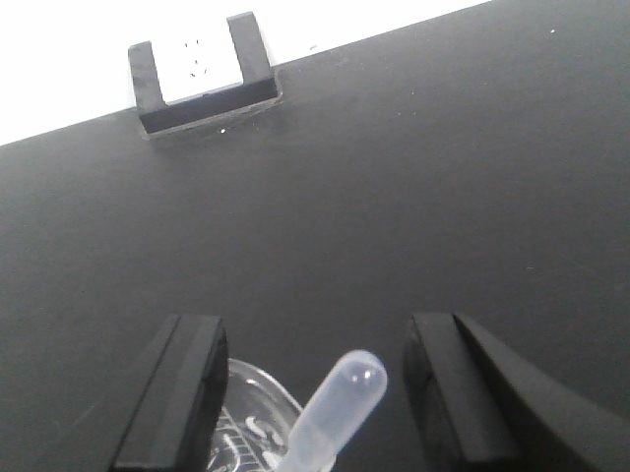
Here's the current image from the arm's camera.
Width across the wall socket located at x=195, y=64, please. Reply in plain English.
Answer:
The breadth of the wall socket located at x=195, y=64 is about 3.4 inches.
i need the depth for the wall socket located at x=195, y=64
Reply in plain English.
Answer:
As far as I can tell, the wall socket located at x=195, y=64 is 20.4 inches from the camera.
